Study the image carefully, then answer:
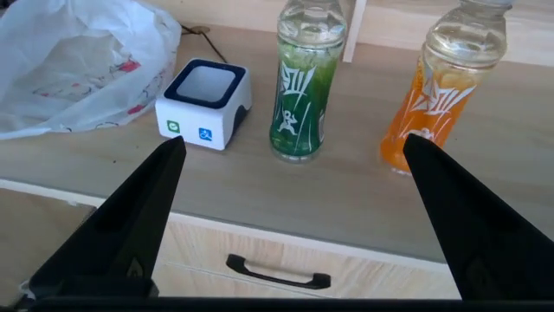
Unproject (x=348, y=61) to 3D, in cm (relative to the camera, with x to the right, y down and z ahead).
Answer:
(15.1, -19.2, 57.1)

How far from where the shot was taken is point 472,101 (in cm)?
49.3

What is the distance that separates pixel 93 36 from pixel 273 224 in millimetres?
522

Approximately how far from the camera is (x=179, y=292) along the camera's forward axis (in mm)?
569

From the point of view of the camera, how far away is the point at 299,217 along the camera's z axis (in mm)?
325

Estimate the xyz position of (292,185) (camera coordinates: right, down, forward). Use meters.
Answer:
(0.023, 0.035, 0.354)

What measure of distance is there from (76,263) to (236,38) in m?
0.644

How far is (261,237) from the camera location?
0.322 meters

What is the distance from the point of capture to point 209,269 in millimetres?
427

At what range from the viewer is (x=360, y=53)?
0.598m

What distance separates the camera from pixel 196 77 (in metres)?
0.399

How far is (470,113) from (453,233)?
0.475 meters

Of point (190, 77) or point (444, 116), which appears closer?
point (444, 116)

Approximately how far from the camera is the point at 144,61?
1.734ft

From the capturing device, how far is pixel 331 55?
0.270 m

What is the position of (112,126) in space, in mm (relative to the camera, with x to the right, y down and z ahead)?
(-233, -44, 410)

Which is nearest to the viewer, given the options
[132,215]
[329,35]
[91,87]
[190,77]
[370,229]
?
[132,215]

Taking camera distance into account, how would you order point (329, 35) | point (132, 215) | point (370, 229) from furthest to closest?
1. point (370, 229)
2. point (329, 35)
3. point (132, 215)

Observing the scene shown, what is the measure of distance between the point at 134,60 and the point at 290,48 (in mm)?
400

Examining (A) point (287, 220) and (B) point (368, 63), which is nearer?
(A) point (287, 220)

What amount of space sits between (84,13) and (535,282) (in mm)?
681

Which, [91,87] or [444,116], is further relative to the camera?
[91,87]

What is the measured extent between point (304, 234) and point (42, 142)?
36.5cm
